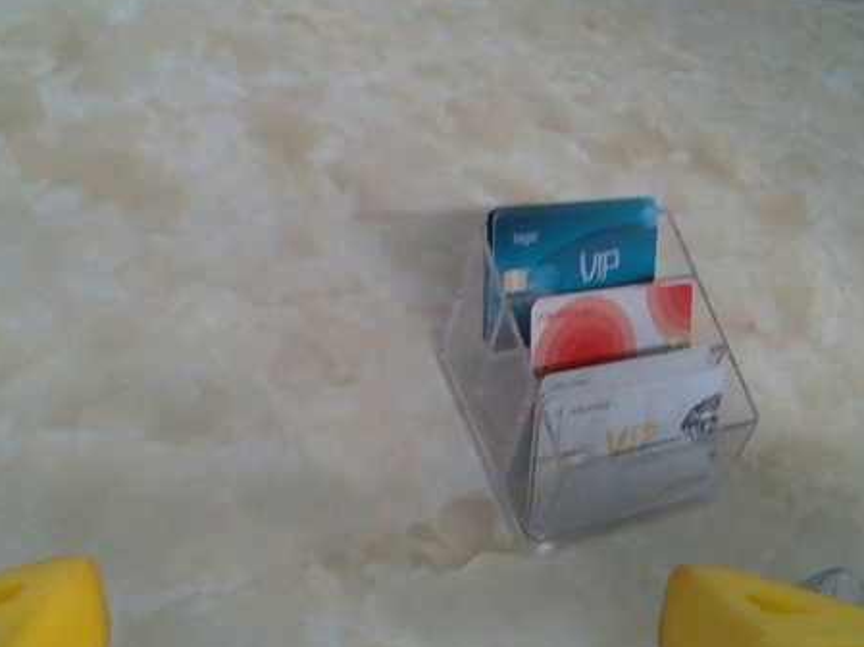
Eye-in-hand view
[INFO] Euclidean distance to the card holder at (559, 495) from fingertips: 211 millimeters
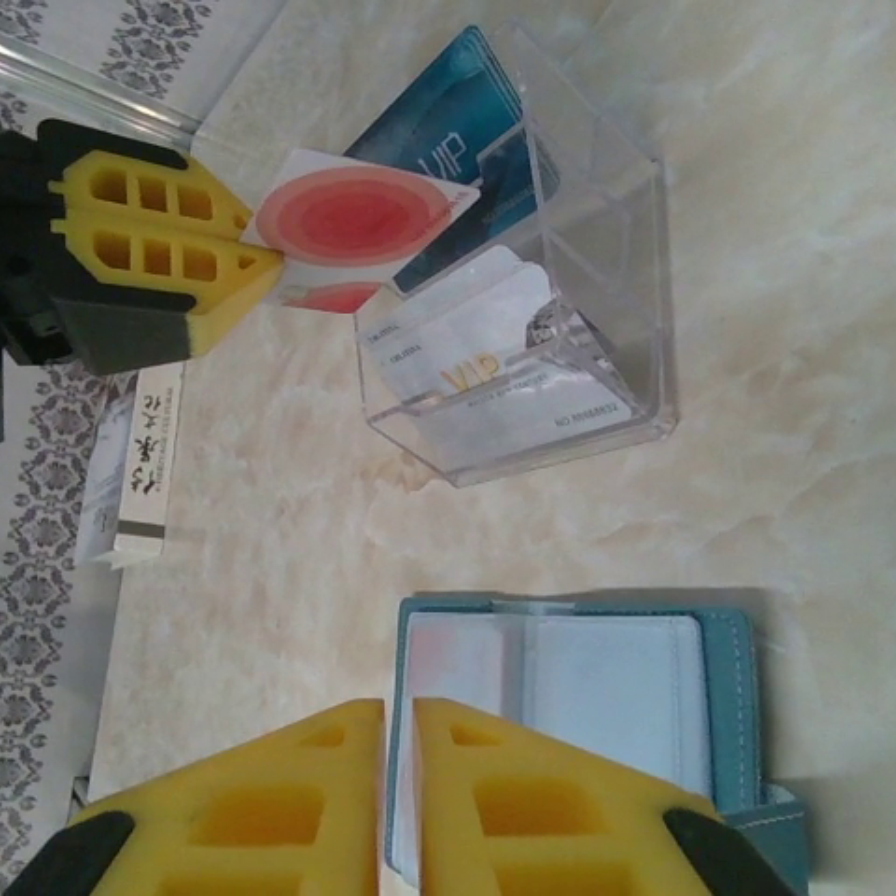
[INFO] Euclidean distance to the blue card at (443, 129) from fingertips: 208 millimeters
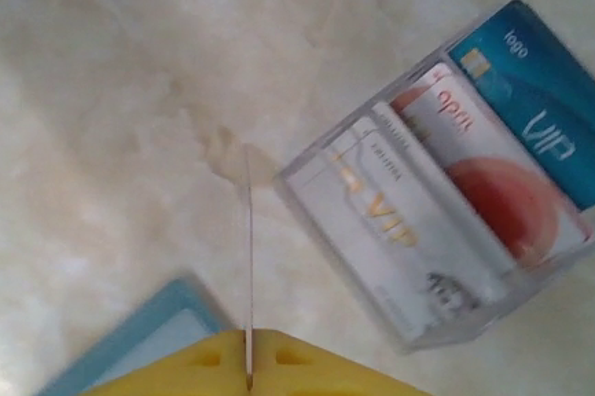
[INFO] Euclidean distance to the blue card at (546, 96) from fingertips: 187 millimeters
